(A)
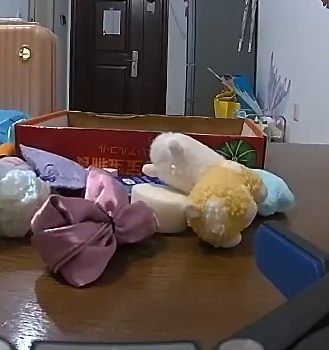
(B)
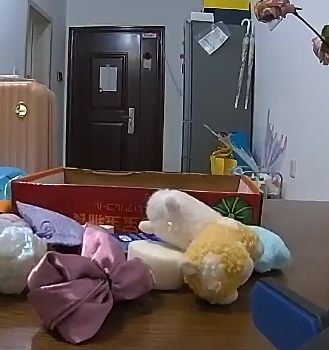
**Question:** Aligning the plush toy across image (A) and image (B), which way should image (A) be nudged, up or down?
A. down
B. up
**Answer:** A. down

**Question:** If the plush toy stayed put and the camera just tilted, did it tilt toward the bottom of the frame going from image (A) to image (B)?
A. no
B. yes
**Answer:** A. no

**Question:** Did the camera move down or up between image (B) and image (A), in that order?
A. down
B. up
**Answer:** A. down

